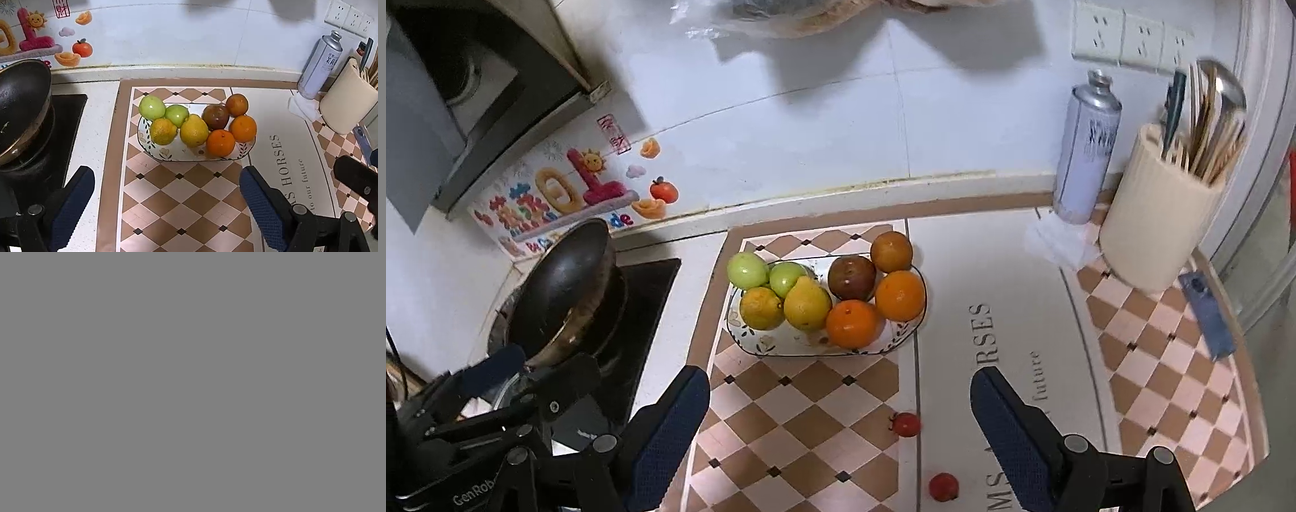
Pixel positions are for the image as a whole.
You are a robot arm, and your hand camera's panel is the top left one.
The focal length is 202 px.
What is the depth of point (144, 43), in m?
0.518
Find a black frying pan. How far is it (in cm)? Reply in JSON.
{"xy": [4, 115], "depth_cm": 42.7}
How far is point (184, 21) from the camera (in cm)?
46.7
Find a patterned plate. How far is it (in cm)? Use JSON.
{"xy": [243, 151], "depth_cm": 42.4}
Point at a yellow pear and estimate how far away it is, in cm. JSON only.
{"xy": [194, 130], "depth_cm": 41.1}
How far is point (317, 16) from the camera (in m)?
0.409
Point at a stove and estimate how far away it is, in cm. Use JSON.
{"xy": [60, 138], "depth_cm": 46.2}
